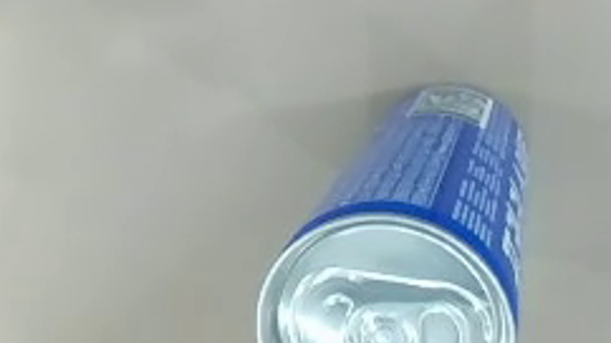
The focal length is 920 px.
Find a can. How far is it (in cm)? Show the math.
Pixel: (392, 293)
Endpoints: (279, 259), (518, 273)
Span in the image = sqrt((518 - 279)^2 + (273 - 259)^2) = 239 px
Actual span: about 4.7 cm
Distance = focal length * actual span / span in the image = 920 * 4.7 / 239 = 18.1 cm
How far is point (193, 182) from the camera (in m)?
0.320
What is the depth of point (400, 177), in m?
0.194
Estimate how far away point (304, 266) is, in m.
0.179
